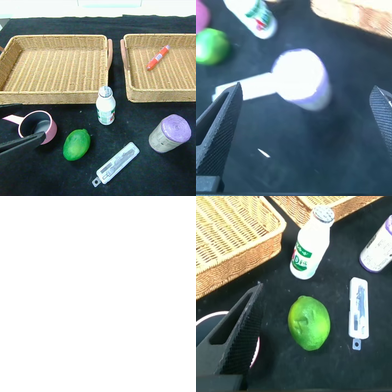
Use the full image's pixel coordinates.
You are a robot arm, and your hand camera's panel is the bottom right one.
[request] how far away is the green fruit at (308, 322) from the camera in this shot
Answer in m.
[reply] Approx. 0.253 m
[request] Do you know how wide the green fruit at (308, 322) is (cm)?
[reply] Approx. 7.2 cm
